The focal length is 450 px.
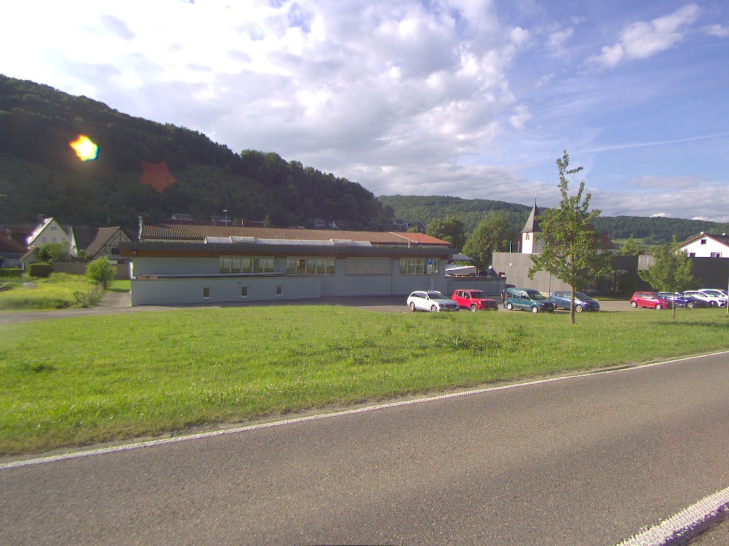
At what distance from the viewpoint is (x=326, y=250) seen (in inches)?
1711

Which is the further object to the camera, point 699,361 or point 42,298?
point 42,298

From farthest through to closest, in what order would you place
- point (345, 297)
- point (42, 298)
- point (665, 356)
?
point (345, 297), point (42, 298), point (665, 356)

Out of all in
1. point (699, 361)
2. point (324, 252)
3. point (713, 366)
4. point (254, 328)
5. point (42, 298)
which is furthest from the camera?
point (324, 252)

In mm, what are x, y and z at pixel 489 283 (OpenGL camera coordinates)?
(14764, -1210, -53391)

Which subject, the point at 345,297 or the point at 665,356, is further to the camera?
the point at 345,297

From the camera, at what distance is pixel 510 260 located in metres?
63.6

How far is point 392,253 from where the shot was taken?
1834 inches

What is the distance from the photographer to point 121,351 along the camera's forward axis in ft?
34.5

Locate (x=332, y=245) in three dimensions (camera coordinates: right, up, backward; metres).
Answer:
(-3.04, 2.49, -42.58)

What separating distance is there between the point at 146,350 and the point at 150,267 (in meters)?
29.0

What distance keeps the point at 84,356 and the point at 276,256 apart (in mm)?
31847

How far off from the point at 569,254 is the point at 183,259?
30.4 m

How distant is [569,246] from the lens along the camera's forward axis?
19314 millimetres

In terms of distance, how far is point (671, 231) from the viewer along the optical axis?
1014 inches

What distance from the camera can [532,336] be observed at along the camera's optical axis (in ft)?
39.9

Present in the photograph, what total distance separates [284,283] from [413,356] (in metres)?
31.2

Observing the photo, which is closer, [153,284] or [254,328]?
[254,328]

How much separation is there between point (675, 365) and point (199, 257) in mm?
36586

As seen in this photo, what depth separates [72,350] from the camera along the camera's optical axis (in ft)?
34.9

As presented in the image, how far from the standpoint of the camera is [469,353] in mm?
10158

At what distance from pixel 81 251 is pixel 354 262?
5821 cm

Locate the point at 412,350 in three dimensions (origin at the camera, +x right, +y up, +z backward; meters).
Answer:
(1.12, -1.77, -10.65)
